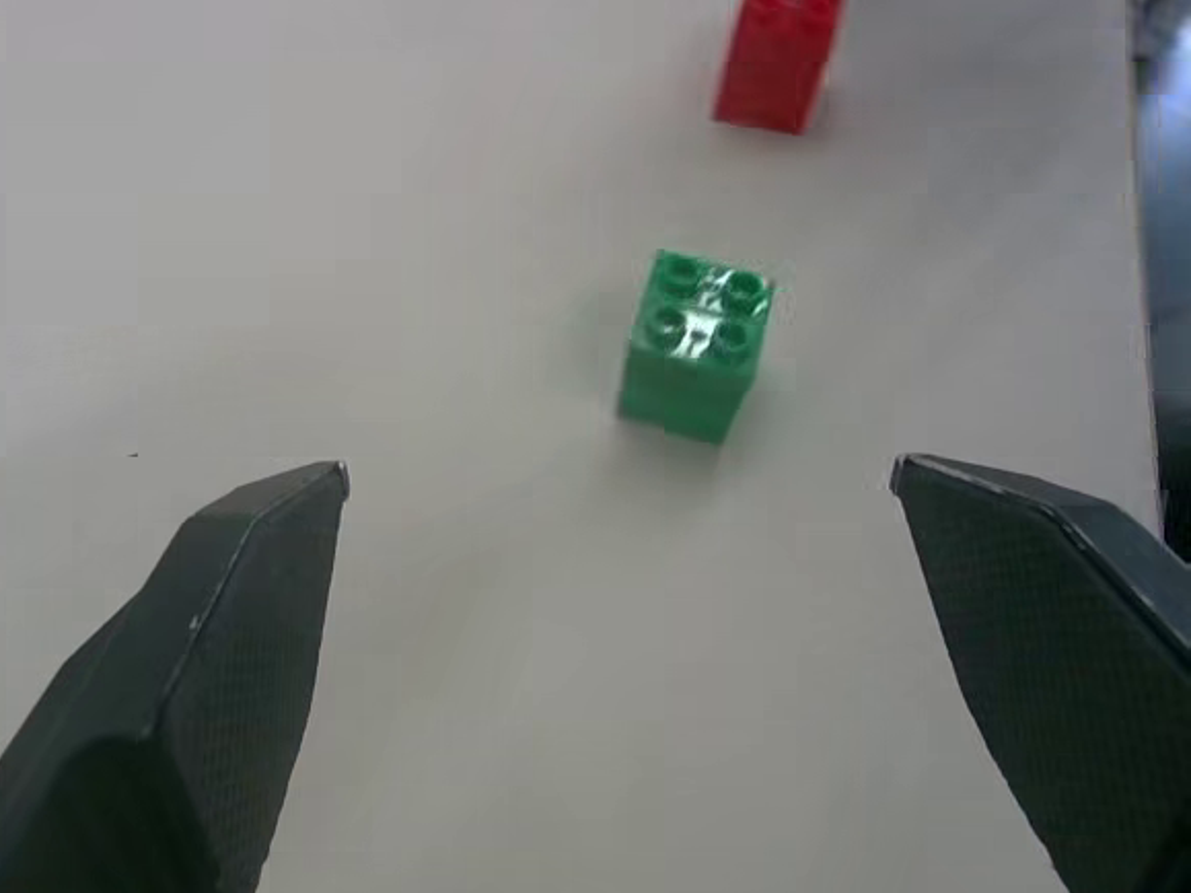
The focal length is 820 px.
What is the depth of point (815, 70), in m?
0.258
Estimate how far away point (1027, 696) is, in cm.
7.5
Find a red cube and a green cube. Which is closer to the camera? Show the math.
Red cube: pixel (778, 44), depth ≈ 25.6 cm
Green cube: pixel (696, 346), depth ≈ 19.7 cm
Comparison: 19.7 < 25.6
Closer to the camera: green cube
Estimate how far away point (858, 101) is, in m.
0.273
